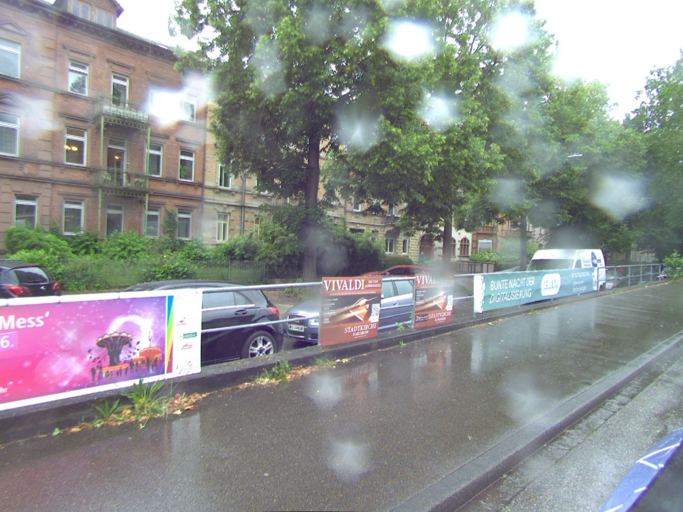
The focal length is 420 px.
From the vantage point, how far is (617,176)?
96.6 ft

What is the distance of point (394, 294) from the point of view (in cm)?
992

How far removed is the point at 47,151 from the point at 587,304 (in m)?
23.8

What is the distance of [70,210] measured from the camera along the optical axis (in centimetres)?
2212

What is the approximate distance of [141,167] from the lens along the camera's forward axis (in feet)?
78.6

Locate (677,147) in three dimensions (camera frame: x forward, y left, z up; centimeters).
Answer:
(3074, -2295, 716)

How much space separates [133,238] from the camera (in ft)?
70.5

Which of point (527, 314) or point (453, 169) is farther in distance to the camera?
point (453, 169)

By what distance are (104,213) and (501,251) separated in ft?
155

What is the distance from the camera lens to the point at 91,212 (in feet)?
72.6

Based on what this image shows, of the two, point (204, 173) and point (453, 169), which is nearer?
point (453, 169)

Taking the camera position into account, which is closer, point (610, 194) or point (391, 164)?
point (391, 164)

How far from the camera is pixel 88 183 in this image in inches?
857

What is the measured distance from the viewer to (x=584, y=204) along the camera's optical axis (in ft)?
117

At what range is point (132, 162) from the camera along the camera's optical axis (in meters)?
23.6

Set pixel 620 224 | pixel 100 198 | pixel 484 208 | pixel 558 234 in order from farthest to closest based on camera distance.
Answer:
pixel 620 224, pixel 558 234, pixel 484 208, pixel 100 198

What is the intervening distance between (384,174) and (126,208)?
17.4 m

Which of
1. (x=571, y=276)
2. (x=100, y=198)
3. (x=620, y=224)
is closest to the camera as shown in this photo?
(x=571, y=276)

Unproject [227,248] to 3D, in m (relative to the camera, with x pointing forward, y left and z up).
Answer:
(23.34, 6.42, 0.38)

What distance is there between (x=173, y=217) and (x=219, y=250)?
4.51m

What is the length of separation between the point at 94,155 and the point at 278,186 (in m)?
11.0

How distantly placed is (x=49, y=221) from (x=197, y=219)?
8260 mm

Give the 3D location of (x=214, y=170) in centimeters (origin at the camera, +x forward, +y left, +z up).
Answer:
(2743, 838, 545)
